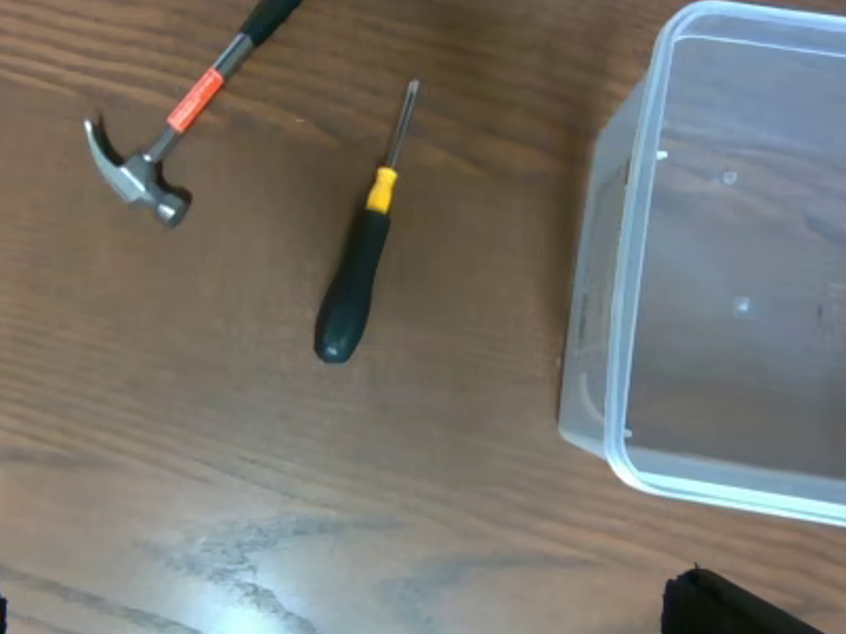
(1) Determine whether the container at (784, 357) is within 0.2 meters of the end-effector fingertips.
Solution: Nope
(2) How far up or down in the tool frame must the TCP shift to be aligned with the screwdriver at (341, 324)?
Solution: 0.059 meters down
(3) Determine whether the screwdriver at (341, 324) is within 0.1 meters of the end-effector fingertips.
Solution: Nope
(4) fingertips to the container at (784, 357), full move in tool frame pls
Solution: 0.226 meters right, 0.077 meters down, 0.236 meters forward
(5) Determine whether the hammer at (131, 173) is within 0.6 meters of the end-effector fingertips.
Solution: Yep
